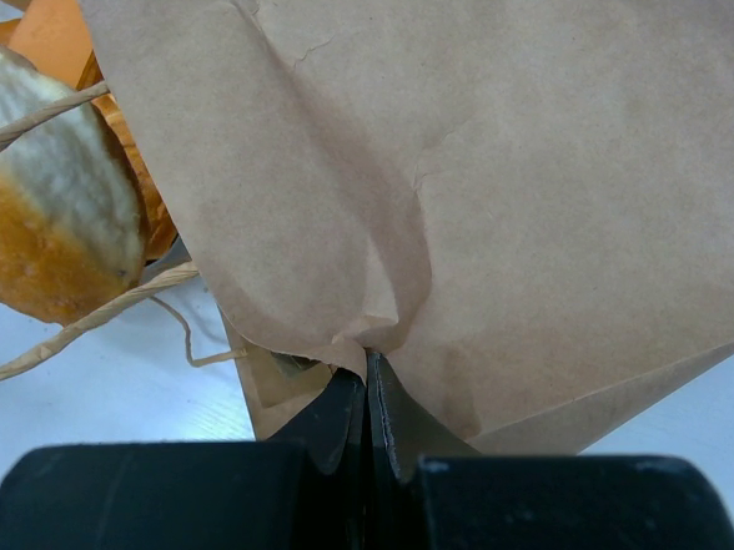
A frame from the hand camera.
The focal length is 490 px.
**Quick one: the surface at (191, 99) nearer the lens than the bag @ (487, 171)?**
Yep

